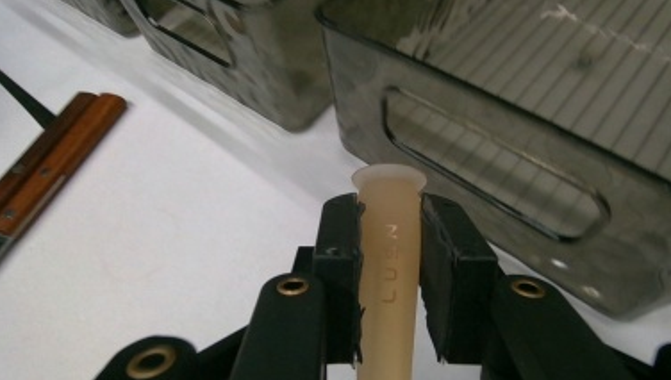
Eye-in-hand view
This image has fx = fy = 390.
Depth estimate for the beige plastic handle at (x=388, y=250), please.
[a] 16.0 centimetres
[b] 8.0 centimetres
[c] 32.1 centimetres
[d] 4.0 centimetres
b
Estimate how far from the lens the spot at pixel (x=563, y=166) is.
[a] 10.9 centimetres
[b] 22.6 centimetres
a
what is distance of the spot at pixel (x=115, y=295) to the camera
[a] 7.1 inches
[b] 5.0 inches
a
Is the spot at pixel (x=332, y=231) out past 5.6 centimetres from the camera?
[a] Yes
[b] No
a
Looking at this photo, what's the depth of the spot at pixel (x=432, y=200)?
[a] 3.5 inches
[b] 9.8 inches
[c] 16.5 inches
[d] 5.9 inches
a
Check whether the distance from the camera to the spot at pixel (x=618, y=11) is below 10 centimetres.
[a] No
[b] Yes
a
